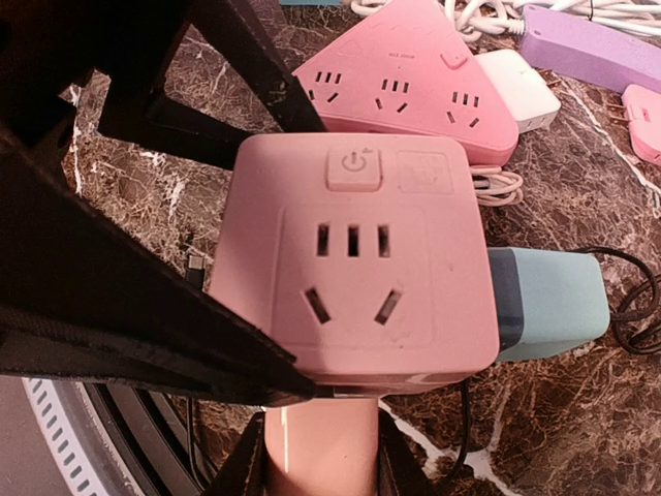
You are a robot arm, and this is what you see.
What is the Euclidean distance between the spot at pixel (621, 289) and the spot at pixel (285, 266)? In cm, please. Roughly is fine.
Around 21cm, point to point.
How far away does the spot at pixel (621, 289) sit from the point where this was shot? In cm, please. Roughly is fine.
The depth is 16cm.
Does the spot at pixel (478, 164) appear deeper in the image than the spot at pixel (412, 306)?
Yes
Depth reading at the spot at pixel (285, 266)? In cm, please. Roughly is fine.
Close to 7cm.
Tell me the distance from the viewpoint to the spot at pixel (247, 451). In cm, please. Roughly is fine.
That's 7cm.
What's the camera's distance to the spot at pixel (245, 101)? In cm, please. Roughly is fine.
That's 25cm.
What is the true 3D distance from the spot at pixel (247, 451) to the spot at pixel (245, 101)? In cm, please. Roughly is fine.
About 25cm apart.
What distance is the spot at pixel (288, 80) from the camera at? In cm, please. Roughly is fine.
The spot at pixel (288, 80) sits about 8cm away.
